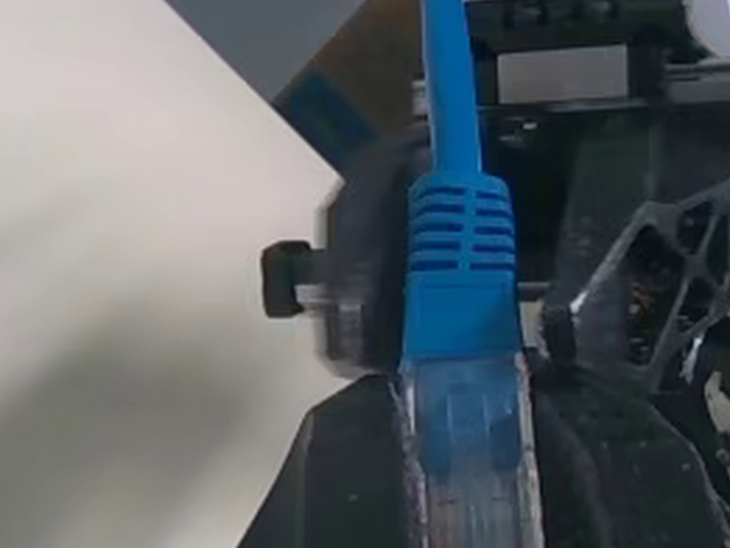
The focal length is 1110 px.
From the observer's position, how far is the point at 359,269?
12.3 cm

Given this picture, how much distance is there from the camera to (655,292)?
14.9cm

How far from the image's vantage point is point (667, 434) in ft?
0.271

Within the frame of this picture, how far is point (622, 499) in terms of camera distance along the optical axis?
74 millimetres

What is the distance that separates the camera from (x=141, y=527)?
0.291m

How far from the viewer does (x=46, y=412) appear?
0.296 metres

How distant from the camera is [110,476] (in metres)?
0.296

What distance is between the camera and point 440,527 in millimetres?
87

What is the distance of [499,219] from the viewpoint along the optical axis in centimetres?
10.8
